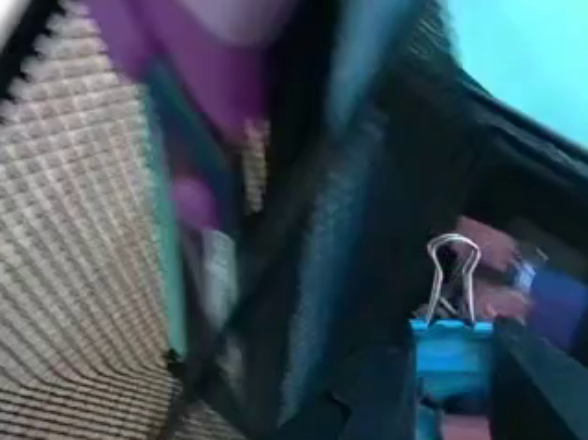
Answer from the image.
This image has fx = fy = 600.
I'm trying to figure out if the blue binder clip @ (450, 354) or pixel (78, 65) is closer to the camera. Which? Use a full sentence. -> Between the blue binder clip @ (450, 354) and pixel (78, 65), the one closer to the camera is the blue binder clip @ (450, 354).
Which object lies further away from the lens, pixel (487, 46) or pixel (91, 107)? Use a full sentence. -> Measured from the camera, the farther of pixel (487, 46) and pixel (91, 107) is pixel (91, 107).
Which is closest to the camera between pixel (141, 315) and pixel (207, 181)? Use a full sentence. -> Between pixel (141, 315) and pixel (207, 181), the one closer to the camera is pixel (207, 181).
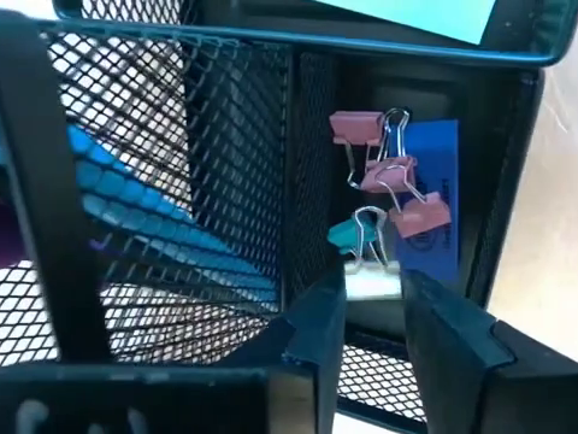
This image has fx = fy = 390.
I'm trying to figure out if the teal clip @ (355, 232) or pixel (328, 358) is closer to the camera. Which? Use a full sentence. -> Between the teal clip @ (355, 232) and pixel (328, 358), the one closer to the camera is pixel (328, 358).
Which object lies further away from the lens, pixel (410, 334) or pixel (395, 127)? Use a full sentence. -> Measured from the camera, the farther of pixel (410, 334) and pixel (395, 127) is pixel (395, 127).
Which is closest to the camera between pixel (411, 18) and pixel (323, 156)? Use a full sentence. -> Between pixel (411, 18) and pixel (323, 156), the one closer to the camera is pixel (411, 18).
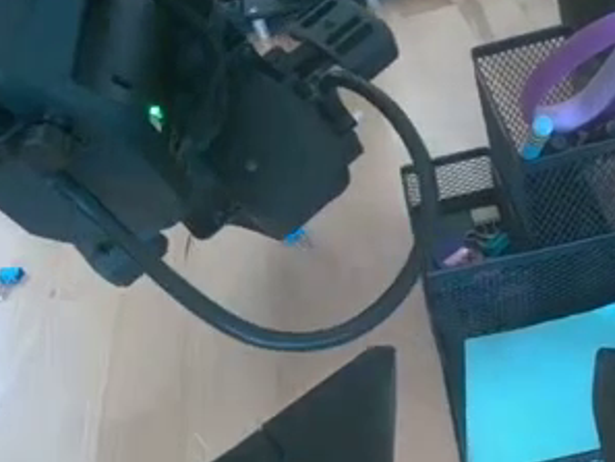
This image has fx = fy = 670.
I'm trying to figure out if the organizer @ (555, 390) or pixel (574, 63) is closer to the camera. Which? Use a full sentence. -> Between the organizer @ (555, 390) and pixel (574, 63), the one closer to the camera is pixel (574, 63).
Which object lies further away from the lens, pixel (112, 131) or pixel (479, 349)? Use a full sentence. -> Measured from the camera, the farther of pixel (112, 131) and pixel (479, 349) is pixel (479, 349).
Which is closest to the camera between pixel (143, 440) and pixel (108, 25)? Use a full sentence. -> Between pixel (143, 440) and pixel (108, 25), the one closer to the camera is pixel (108, 25).
